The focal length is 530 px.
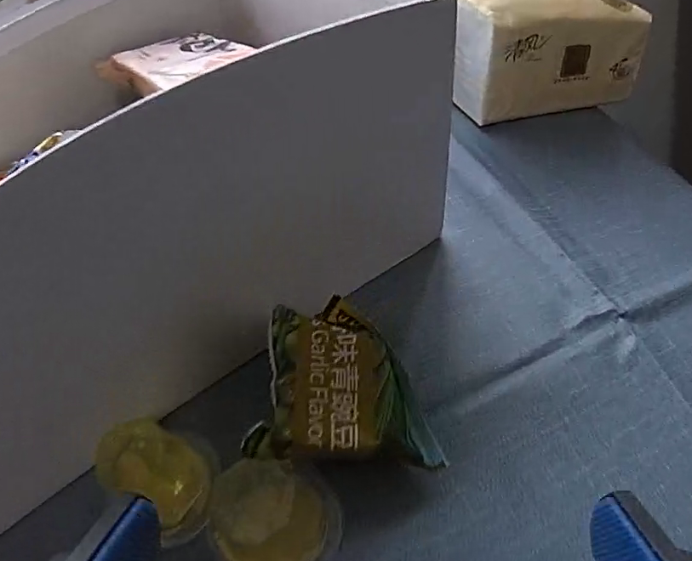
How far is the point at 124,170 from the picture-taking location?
12.6 centimetres

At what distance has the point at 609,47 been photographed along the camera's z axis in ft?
0.949

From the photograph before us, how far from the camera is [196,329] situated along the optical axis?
0.585 feet

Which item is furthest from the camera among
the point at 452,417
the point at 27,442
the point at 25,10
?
the point at 25,10

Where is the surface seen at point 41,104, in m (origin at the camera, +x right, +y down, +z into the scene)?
(-0.183, -0.111, 0.264)

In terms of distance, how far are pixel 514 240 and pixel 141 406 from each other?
0.182 metres

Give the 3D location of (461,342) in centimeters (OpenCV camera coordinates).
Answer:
(4.7, 2.5, 20.9)

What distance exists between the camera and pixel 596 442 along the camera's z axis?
0.174 meters

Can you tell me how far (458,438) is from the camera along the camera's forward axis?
0.595ft

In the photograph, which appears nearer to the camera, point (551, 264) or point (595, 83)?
point (551, 264)

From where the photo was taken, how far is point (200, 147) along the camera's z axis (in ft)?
0.451

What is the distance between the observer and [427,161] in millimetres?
206

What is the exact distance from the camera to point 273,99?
0.143 metres

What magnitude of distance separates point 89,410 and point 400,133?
5.81 inches

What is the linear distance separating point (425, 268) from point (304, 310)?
0.061 m

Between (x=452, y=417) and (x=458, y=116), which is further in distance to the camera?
(x=458, y=116)

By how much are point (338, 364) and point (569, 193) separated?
0.579 ft

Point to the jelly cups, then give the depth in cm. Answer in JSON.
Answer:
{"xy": [271, 522], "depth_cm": 13.8}
